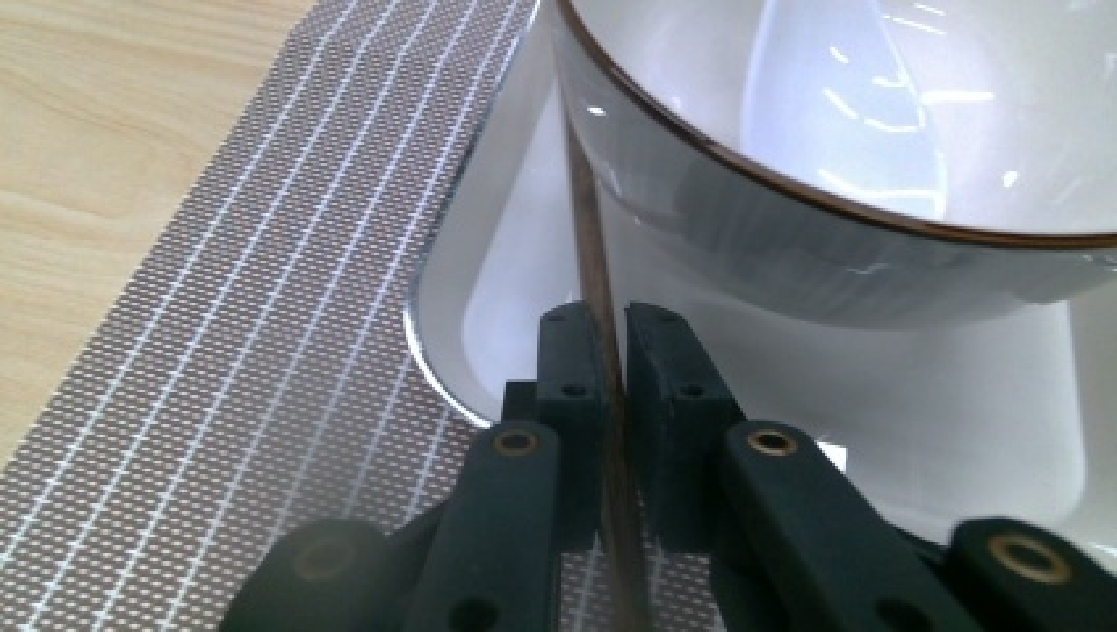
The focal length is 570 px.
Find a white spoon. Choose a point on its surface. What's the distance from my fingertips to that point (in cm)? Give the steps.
Where the fingertips would meet: at (602, 348), depth ≈ 11.2 cm
White spoon: at (844, 90), depth ≈ 11.9 cm
Forward = object depth − fingertip depth = 11.9 − 11.2 = 0.7 cm
Right of the fingertips ≈ 5.1 cm
Down from the fingertips ≈ -5.4 cm
Straight-line distance = √(forward² + right² + down²) = √(0.7² + 5.1² + (-5.4)²) = 7.5 cm
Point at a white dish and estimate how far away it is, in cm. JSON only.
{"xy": [509, 309], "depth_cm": 13.4}
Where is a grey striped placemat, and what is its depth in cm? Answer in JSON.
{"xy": [248, 343], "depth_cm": 13.4}
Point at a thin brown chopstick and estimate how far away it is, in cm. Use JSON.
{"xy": [594, 269], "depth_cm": 11.9}
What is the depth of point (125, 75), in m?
0.174
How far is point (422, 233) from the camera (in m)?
0.146
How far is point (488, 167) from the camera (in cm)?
15.3
